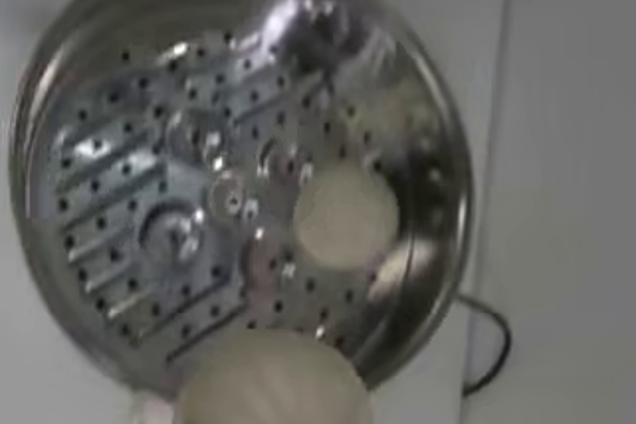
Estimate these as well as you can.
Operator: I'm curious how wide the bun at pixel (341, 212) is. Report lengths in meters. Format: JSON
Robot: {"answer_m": 0.074}
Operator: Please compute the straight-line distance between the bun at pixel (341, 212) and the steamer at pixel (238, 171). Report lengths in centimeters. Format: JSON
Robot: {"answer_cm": 7.9}
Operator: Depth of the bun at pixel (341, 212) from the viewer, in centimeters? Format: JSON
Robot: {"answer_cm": 45.2}
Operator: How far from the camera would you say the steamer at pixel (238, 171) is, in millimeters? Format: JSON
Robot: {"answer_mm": 466}
